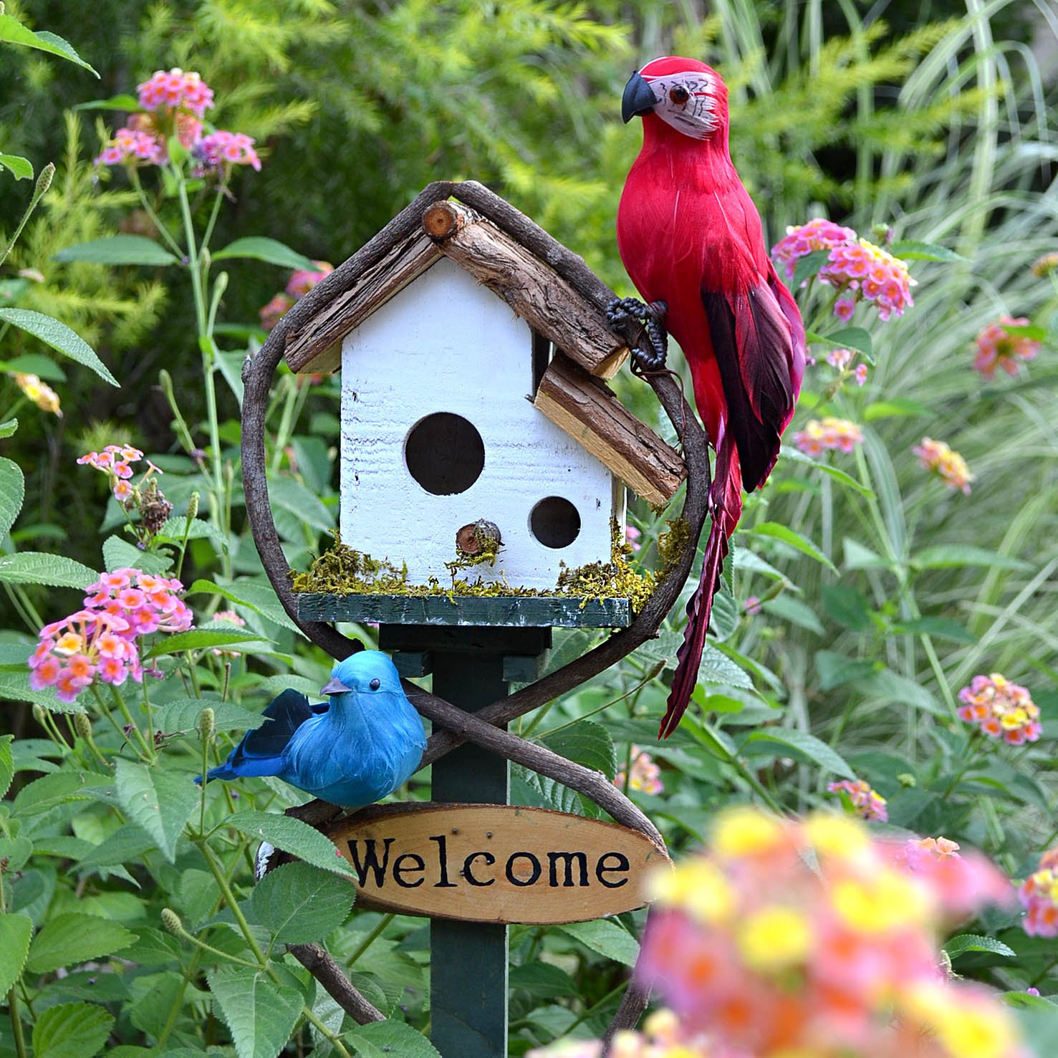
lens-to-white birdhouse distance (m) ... 0.777
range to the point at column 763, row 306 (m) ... 0.755
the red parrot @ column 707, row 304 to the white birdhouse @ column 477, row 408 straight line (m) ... 0.113
